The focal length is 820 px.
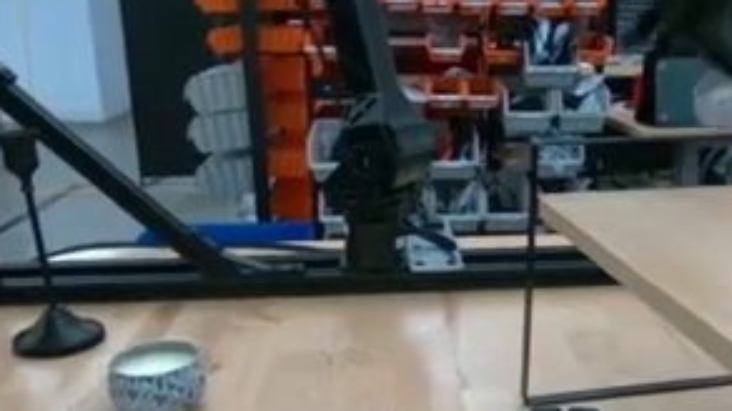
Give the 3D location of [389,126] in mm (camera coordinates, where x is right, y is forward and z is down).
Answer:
(24, 734, -68)

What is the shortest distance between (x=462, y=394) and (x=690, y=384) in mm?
168

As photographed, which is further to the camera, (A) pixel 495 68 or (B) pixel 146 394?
(A) pixel 495 68

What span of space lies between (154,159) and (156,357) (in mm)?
3676

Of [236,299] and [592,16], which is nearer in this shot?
[236,299]

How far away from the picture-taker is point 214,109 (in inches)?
121.43

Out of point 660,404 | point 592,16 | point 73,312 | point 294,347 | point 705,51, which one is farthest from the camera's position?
point 592,16

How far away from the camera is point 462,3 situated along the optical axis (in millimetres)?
2439

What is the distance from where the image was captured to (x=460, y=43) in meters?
2.478

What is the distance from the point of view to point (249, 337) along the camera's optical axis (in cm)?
69.5

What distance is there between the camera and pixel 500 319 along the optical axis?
27.99 inches

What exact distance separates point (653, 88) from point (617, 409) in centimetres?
207.2

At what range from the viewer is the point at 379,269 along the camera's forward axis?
79.2 centimetres

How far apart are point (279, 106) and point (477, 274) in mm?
2159

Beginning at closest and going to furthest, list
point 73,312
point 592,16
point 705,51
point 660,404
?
point 660,404
point 705,51
point 73,312
point 592,16

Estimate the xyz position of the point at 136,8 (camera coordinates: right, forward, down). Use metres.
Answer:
(-1.030, 4.048, -0.888)

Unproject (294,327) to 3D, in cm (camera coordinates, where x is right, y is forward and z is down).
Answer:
(-6.0, 71.6, 10.7)

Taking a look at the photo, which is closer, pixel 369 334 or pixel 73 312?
pixel 369 334

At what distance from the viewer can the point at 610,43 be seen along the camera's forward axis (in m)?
2.505

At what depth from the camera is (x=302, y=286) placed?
2.587ft

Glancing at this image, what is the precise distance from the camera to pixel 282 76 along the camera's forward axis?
2.812 meters

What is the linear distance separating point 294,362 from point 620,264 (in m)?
0.336

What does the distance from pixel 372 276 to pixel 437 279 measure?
63 mm
